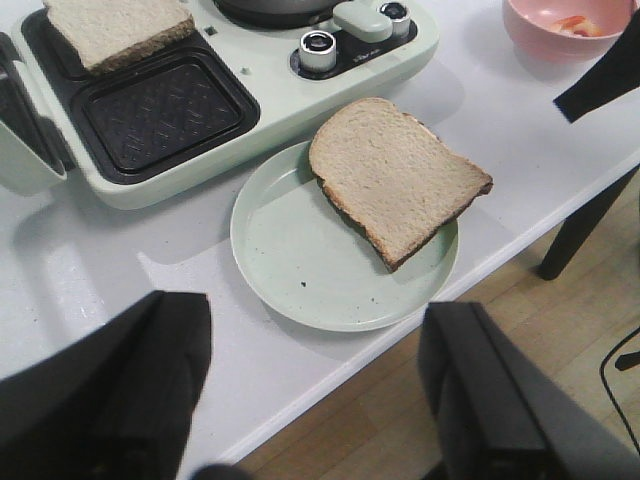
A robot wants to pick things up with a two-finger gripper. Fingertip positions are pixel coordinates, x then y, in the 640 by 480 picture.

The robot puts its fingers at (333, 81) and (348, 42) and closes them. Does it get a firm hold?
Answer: No

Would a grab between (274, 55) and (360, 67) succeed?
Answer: Yes

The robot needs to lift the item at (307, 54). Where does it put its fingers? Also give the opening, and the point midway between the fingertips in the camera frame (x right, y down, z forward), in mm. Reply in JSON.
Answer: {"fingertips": [[287, 57], [347, 57]], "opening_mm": 54, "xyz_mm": [-3, -144, 440]}

